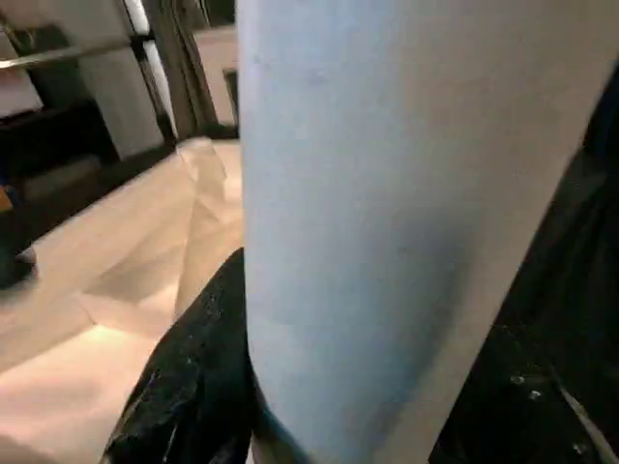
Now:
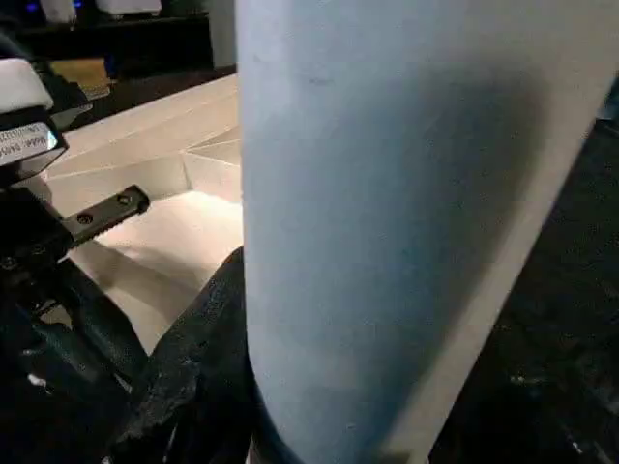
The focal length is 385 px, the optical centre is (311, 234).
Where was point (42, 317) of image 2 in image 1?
out of view
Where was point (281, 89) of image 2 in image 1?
moved
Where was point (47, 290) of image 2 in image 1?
out of view
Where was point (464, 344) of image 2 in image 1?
on the gripper
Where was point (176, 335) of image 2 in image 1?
on the gripper
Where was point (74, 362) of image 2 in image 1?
out of view
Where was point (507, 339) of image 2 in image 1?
on the gripper
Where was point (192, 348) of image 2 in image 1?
on the gripper
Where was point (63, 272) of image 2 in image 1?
out of view
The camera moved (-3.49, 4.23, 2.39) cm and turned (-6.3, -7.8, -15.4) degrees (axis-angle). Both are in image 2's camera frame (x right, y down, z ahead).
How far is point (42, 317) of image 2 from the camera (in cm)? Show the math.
Match in image 1: out of view, so can't triangulate
Depth by eye ~ 16.9 cm
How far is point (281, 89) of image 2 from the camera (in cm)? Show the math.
Match in image 1: it moved, so can't triangulate
Depth by eye ~ 4.6 cm
